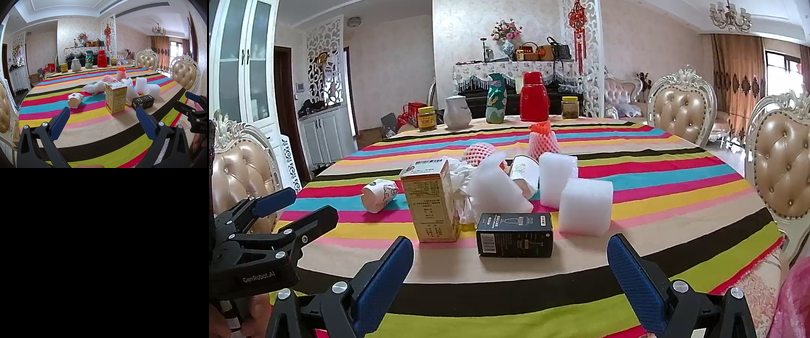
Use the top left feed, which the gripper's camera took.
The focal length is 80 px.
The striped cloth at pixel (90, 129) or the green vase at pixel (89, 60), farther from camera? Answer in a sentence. Between the green vase at pixel (89, 60) and the striped cloth at pixel (90, 129), the one that lies farther from the camera is the green vase.
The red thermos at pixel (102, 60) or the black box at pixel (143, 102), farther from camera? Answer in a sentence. Between the black box at pixel (143, 102) and the red thermos at pixel (102, 60), the one that lies farther from the camera is the red thermos.
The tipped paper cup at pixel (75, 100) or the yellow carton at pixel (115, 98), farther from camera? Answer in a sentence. Between the yellow carton at pixel (115, 98) and the tipped paper cup at pixel (75, 100), the one that lies farther from the camera is the tipped paper cup.
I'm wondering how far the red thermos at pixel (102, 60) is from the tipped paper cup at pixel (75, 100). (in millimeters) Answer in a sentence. The estimated distance from the red thermos at pixel (102, 60) to the tipped paper cup at pixel (75, 100) is 848 millimeters.
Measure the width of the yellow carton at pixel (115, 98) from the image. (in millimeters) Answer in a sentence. The physical width of the yellow carton at pixel (115, 98) comes out to 69 millimeters.
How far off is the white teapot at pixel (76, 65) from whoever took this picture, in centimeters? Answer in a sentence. Looking through the camera, the white teapot at pixel (76, 65) is about 85.6 centimeters away.
